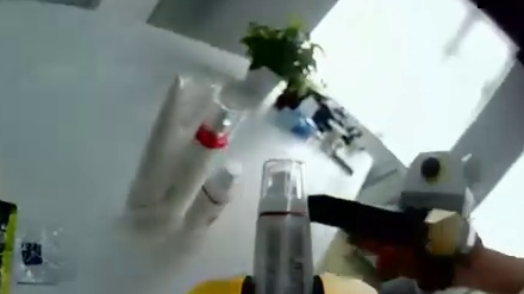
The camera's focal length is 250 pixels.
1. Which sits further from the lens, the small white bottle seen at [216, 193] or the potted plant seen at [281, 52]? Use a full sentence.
Of the potted plant seen at [281, 52] and the small white bottle seen at [216, 193], the more distant from the viewpoint is the potted plant.
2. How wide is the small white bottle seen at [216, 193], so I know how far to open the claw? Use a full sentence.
The small white bottle seen at [216, 193] measures 0.032 m across.
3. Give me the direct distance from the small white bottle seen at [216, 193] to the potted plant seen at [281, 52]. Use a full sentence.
The straight-line distance between the small white bottle seen at [216, 193] and the potted plant seen at [281, 52] is 0.836 m.
